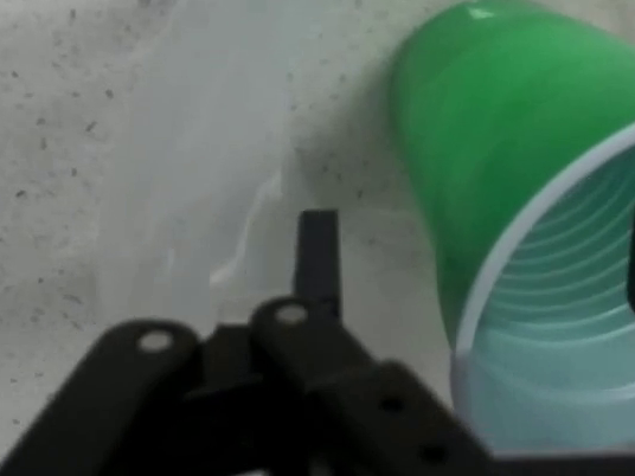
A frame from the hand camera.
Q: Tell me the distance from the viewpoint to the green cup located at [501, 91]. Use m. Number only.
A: 0.174
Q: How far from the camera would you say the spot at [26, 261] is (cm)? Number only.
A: 26.3
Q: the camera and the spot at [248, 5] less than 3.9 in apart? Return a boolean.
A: false
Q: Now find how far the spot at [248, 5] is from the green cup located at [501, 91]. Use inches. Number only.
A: 3.4
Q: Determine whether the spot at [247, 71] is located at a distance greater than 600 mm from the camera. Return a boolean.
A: false
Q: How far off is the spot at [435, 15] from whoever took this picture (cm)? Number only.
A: 23.9
